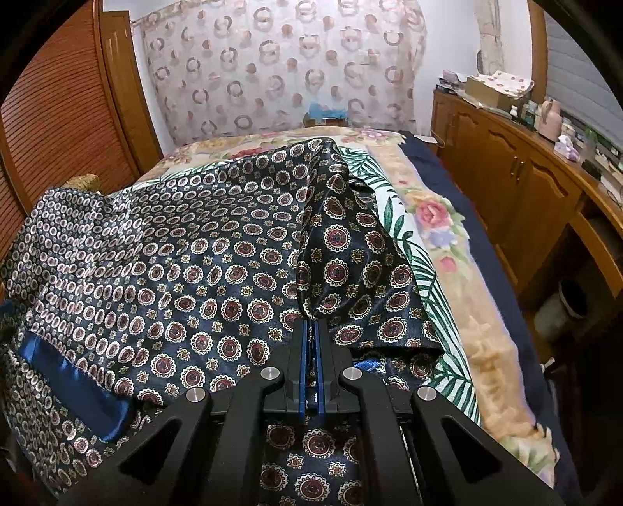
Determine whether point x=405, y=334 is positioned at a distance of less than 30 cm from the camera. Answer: yes
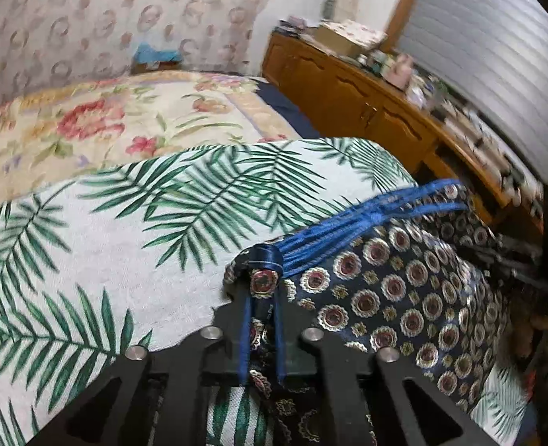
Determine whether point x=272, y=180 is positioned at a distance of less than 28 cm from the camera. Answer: yes
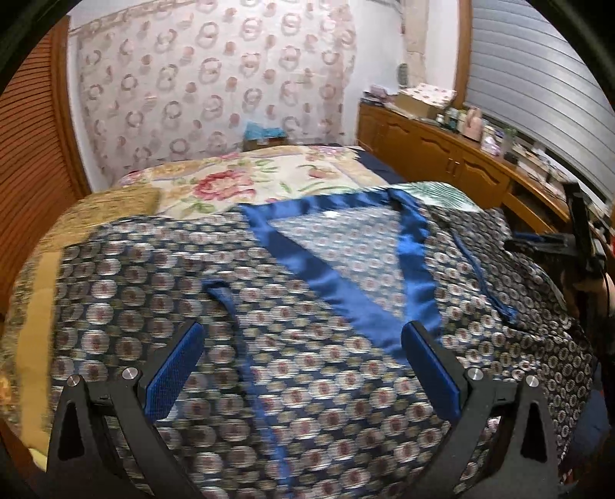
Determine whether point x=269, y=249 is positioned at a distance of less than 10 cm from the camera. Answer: no
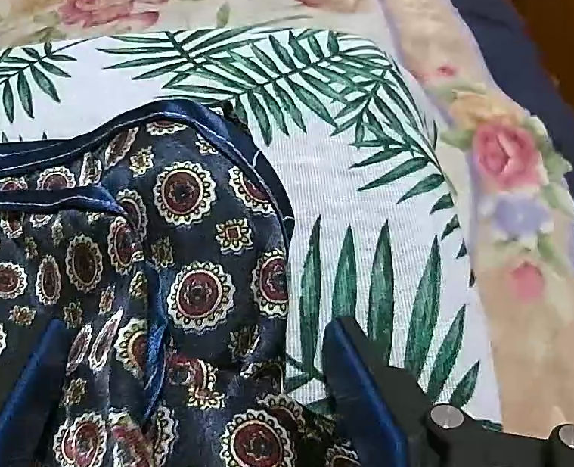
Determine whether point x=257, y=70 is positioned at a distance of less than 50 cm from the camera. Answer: yes
